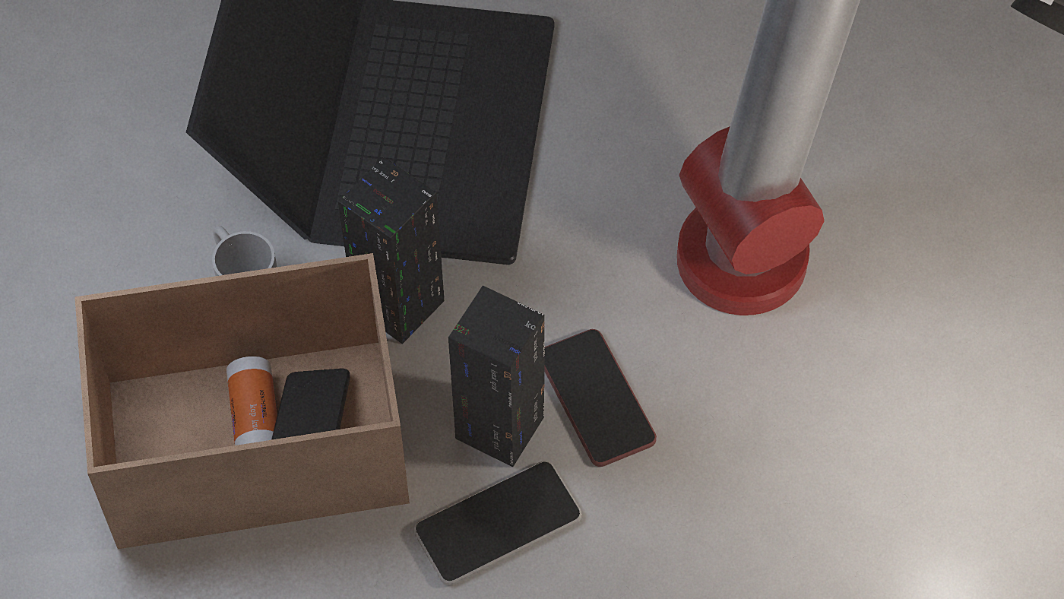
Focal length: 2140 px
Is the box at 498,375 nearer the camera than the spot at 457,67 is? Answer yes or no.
Yes.
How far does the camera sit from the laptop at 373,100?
2.46 metres.
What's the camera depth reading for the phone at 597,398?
2.26 metres.
